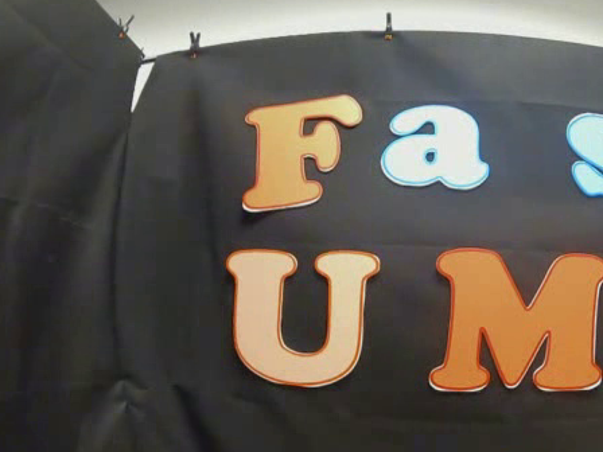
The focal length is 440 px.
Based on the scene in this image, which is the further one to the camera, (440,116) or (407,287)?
(440,116)

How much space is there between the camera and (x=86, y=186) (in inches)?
33.29

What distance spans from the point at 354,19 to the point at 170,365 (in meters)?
1.160

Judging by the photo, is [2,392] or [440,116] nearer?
[2,392]

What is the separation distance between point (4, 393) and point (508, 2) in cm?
190.1

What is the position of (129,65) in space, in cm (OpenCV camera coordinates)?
(-48.0, -51.5, 105.6)

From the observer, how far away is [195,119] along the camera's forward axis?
1.096m

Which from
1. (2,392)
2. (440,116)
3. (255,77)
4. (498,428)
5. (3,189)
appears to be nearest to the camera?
(2,392)

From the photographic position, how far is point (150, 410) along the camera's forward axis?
807 mm

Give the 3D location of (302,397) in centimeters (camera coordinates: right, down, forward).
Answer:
(-0.5, 38.8, 80.0)

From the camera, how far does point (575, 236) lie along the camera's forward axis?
0.771 m

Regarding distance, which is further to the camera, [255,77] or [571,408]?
[255,77]

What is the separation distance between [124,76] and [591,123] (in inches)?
46.84

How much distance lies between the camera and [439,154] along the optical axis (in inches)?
35.72

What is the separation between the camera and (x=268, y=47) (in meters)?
1.138

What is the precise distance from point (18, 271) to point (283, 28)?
1038mm

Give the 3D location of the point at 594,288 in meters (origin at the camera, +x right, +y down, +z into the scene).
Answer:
(0.594, 0.129, 0.724)

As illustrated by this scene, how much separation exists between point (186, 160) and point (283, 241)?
36.2 centimetres

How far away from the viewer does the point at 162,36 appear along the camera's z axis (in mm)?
1272

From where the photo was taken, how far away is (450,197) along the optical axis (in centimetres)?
86.6

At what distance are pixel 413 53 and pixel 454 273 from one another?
67.0cm

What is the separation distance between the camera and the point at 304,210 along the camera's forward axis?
0.932 metres

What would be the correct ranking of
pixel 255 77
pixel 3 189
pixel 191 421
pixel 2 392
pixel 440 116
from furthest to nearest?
pixel 255 77 → pixel 440 116 → pixel 191 421 → pixel 3 189 → pixel 2 392
